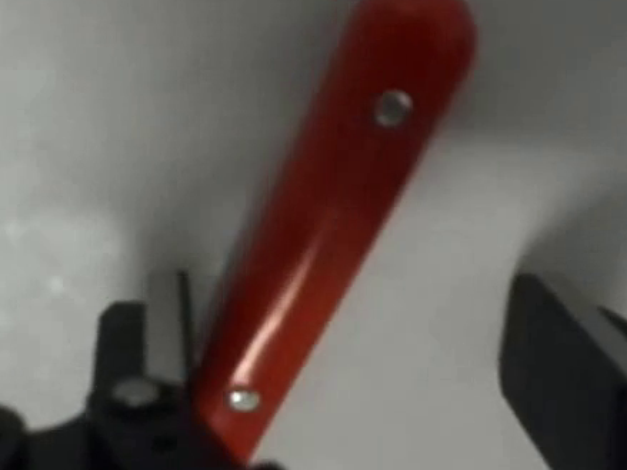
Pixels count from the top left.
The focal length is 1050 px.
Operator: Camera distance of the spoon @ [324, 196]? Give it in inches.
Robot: Maybe 6.0 in.
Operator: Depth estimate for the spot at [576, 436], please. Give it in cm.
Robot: Around 14.8 cm.
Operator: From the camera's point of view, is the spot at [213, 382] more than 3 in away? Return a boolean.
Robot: true
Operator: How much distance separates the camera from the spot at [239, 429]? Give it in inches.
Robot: Somewhere near 6.5 in.
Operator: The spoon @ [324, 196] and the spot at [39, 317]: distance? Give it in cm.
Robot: The distance is about 5.0 cm.
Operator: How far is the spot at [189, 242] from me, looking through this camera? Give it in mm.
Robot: Close to 161 mm.
